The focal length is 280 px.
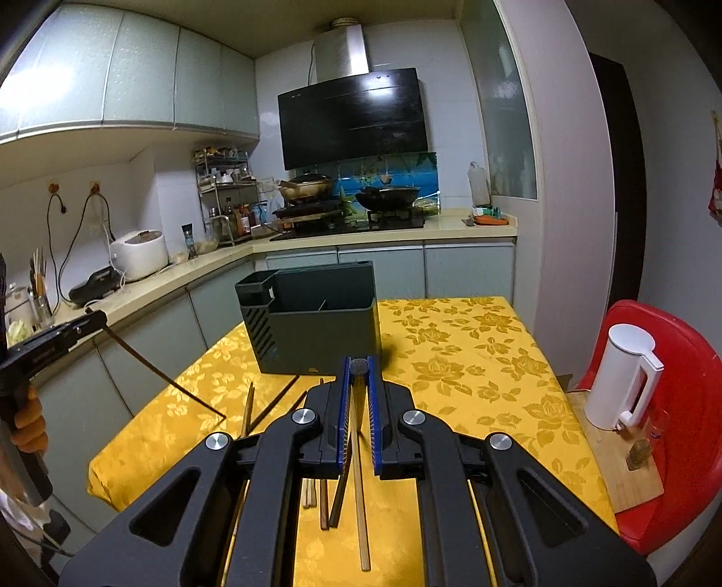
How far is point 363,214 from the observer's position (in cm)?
165.1

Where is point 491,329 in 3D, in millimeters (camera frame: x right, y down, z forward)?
(257, 64, 495)

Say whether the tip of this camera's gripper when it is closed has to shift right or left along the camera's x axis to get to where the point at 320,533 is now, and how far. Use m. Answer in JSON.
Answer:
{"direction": "left", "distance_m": 0.036}

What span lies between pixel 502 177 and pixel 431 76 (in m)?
0.776

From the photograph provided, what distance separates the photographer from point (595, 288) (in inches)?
27.53

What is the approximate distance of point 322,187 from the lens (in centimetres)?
133.1

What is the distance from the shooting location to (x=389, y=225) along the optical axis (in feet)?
3.996

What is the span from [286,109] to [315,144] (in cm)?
32.1

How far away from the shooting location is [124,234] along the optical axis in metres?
1.084

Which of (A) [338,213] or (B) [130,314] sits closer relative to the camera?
(B) [130,314]

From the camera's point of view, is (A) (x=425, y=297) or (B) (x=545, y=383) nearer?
(B) (x=545, y=383)

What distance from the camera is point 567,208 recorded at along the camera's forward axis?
0.649 meters

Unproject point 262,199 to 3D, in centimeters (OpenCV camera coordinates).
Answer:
(-64.9, -66.0, 173.5)

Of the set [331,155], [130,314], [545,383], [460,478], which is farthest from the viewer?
[331,155]

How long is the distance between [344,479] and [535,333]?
2.796 feet

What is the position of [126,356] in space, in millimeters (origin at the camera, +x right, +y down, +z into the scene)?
(-700, 180, 607)

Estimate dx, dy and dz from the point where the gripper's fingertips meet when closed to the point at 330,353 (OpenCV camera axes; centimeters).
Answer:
(-4.3, 5.0, 28.8)

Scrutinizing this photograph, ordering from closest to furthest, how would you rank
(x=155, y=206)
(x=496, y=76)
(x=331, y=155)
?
(x=496, y=76) → (x=155, y=206) → (x=331, y=155)

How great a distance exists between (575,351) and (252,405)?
106.1cm

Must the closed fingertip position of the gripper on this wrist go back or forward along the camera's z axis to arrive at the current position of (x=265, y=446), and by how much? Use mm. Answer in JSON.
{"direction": "back", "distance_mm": 68}

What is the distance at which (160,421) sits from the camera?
330mm

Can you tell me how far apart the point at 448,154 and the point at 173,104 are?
1.495m

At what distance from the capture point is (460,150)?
1.364 metres

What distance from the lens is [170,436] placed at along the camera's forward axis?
0.301 m

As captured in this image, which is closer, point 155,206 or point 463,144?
point 155,206

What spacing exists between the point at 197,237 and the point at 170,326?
0.748m

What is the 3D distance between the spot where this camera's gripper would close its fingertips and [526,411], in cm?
29.2
